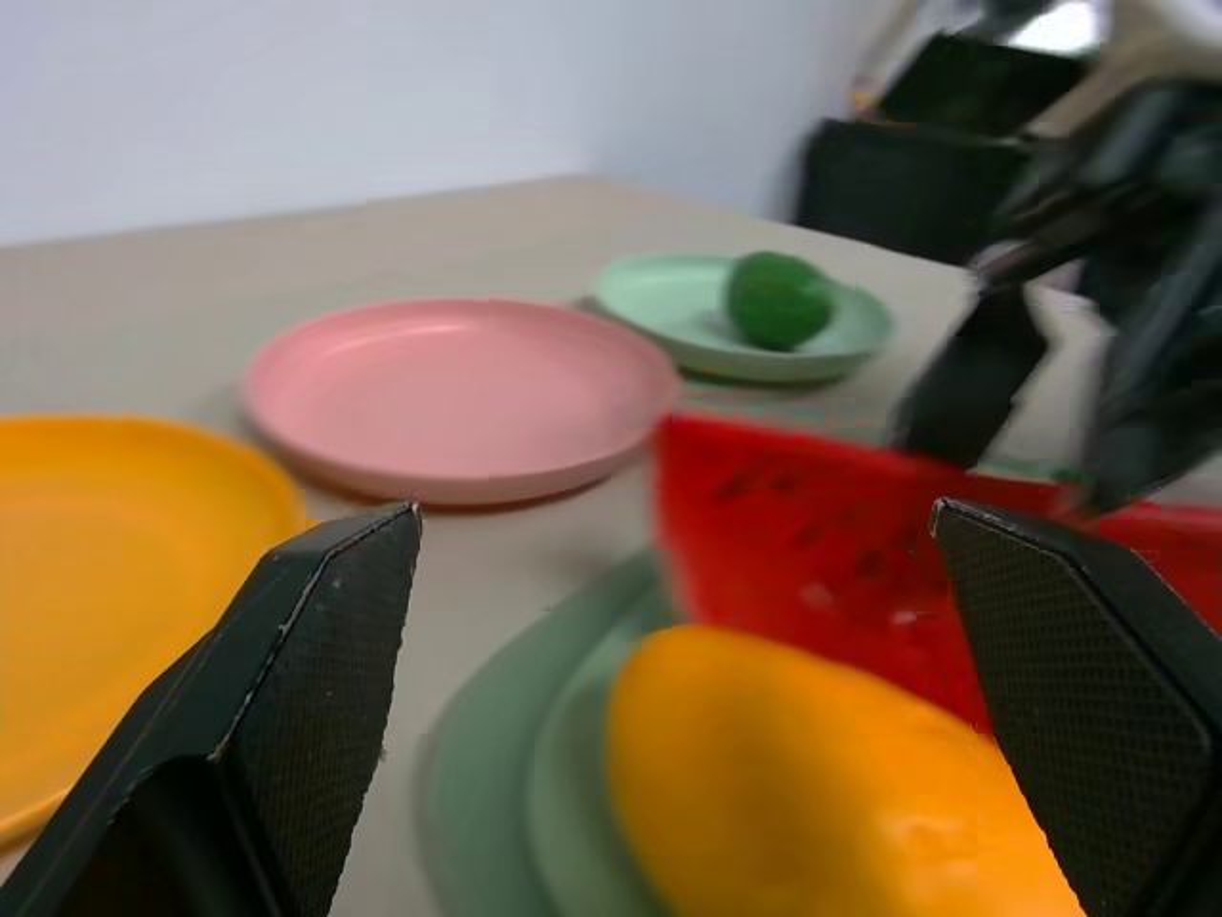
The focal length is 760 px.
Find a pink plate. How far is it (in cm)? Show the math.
Pixel: (451, 402)
Endpoints: (247, 401), (673, 401)
Span in pixels = 673 - 247 = 426 px
True span ≈ 18.6 cm
Distance = focal length * true span / span in pixels = 760 * 18.6 / 426 = 33.2 cm
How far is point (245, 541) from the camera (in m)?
0.254
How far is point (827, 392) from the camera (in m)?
0.417
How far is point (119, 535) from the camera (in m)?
0.258
